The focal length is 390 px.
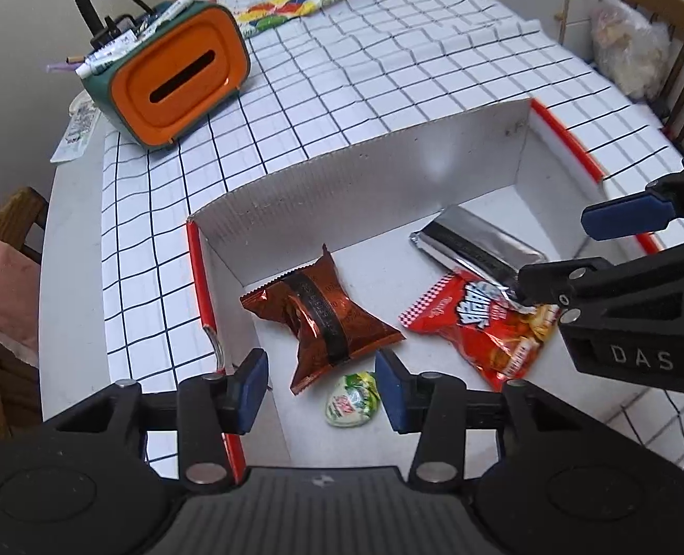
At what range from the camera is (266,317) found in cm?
29.2

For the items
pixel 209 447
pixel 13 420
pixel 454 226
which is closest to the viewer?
pixel 209 447

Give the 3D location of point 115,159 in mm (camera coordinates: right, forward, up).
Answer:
(-313, 460, 162)

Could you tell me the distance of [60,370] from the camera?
336mm

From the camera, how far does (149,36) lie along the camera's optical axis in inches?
13.54

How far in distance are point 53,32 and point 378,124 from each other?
73.6 centimetres

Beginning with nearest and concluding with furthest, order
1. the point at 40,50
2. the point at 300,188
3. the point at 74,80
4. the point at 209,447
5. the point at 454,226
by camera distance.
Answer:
the point at 209,447 < the point at 300,188 < the point at 454,226 < the point at 40,50 < the point at 74,80

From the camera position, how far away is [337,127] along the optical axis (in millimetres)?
424

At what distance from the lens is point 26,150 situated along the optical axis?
27.82 inches

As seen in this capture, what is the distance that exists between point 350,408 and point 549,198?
23.3cm

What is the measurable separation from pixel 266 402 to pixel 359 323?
8.8 centimetres

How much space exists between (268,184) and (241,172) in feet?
0.566

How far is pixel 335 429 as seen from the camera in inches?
10.91

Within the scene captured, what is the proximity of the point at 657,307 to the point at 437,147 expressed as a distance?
0.229 metres

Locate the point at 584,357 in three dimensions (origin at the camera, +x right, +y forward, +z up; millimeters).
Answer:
(70, 96, -24)

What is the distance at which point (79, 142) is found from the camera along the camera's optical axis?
1.719ft

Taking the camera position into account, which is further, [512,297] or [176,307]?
[176,307]

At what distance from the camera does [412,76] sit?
0.448 meters

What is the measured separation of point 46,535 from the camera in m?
0.035

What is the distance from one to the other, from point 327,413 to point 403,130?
21.0cm

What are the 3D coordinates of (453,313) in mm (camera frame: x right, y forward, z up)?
(79, 270, -26)

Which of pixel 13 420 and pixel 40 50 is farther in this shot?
pixel 40 50
